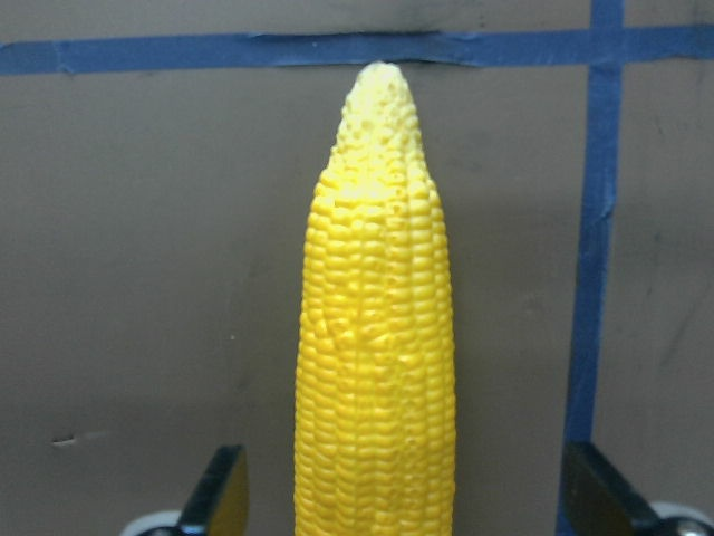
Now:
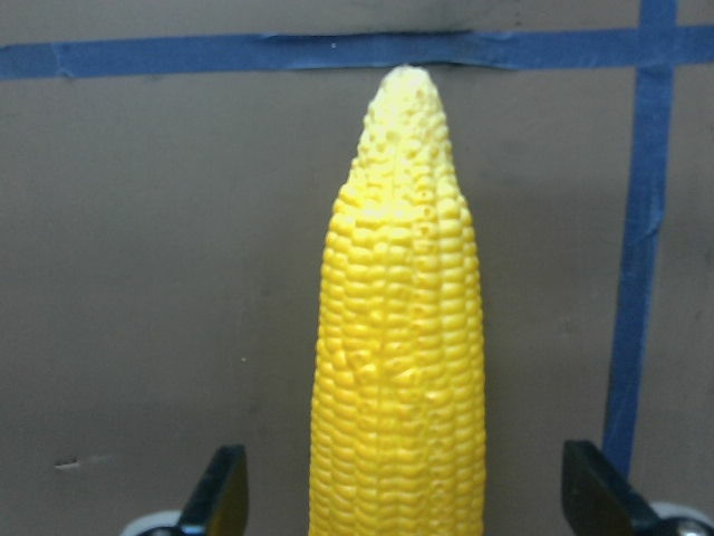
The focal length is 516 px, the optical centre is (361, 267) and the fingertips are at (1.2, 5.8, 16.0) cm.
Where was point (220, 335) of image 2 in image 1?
[210, 315]
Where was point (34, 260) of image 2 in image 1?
[34, 246]
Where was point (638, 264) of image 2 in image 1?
[594, 244]
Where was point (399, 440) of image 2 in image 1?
[375, 400]
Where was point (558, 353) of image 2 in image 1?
[523, 328]
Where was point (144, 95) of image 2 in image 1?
[139, 89]
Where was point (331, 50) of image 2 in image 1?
[313, 49]
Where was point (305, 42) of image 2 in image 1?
[288, 41]
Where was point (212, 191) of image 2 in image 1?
[203, 178]
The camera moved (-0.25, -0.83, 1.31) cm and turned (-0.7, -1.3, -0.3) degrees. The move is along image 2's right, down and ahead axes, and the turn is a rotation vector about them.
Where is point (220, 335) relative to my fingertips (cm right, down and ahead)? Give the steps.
In image 1: (210, 315)
Lens distortion: small
Corrected for the turn = (210, 315) rotated by (0.7, 1.3, 0.3) degrees = (223, 308)
Shift in y = 308 - 335 = -27 px
Pixels from centre = 308 - 267 = 41 px
Depth = (focal length * move down - pixels from centre * move ahead) / shift = (516 * (-0.83) - 41 * 1.31) / (-27) = (-428.28 - 53.71) / (-27) = -481.99 / (-27) = 17.9 cm
Right of the camera = (x - centre x) * depth / focal length = (220 - 361) * 17.9 / 516 = -4.9 cm
Down from the camera = (y - centre y) * depth / focal length = (335 - 267) * 17.9 / 516 = 2.4 cm
Offset = (right, down, depth) - fingertips = (-4.9, 2.4, 17.9) - (1.2, 5.8, 16.0) = (-6.1, -3.4, 1.9) cm
Is that point where the fingertips would close? no
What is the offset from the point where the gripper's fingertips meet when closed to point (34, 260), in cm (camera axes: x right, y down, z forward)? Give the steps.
In image 1: (34, 246)
Lens distortion: small
Corrected for the turn = (34, 246) rotated by (0.7, 1.3, 0.3) degrees = (50, 238)
Shift in y = 238 - 260 = -22 px
Pixels from centre = 238 - 267 = -29 px
Depth = (focal length * move down - pixels from centre * move ahead) / shift = (516 * (-0.83) - (-29) * 1.31) / (-22) = (-428.28 - (-37.99)) / (-22) = -390.29 / (-22) = 17.7 cm
Right of the camera = (x - centre x) * depth / focal length = (34 - 361) * 17.7 / 516 = -11.2 cm
Down from the camera = (y - centre y) * depth / focal length = (260 - 267) * 17.7 / 516 = -0.2 cm
Offset = (right, down, depth) - fingertips = (-11.2, -0.2, 17.7) - (1.2, 5.8, 16.0) = (-12.4, -6.0, 1.7) cm
Is that point where the fingertips would close? no
